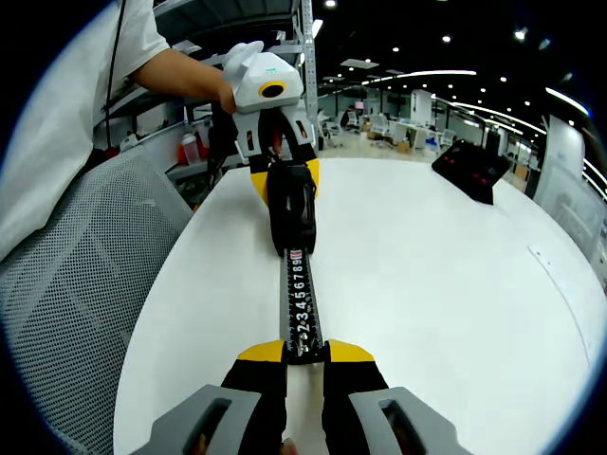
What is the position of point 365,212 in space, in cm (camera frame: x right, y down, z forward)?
(8.4, -3.9, 27.6)

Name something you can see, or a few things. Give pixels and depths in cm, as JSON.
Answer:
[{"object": "blade", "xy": [301, 303], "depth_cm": 14.1}]

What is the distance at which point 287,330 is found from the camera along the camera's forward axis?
122mm

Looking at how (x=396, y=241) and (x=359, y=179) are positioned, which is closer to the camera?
(x=396, y=241)

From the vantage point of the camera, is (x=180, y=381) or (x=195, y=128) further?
(x=195, y=128)

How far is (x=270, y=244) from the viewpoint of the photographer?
0.228 m

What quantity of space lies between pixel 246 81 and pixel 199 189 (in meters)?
1.274

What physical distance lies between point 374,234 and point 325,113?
5.950 m

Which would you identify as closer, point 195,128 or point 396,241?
point 396,241

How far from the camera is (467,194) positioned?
33.9 centimetres

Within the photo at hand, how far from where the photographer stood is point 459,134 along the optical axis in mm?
3725

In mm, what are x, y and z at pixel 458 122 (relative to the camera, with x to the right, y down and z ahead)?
(4208, -3259, 3620)

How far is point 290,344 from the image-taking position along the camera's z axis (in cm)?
11.4

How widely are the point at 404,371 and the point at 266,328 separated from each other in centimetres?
11.0

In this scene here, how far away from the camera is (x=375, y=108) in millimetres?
4677

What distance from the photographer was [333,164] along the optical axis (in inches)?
18.68

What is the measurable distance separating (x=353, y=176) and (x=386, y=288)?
288 mm

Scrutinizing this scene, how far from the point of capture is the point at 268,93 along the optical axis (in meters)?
0.169
